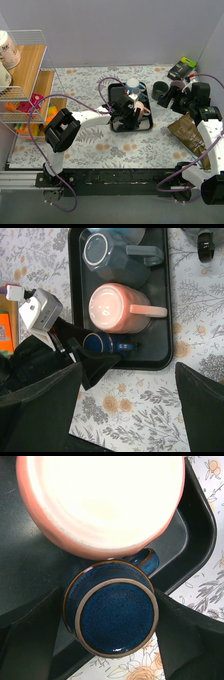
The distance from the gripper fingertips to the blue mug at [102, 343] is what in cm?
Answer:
Around 17.7 centimetres.
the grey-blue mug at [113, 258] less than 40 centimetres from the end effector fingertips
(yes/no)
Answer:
Yes.
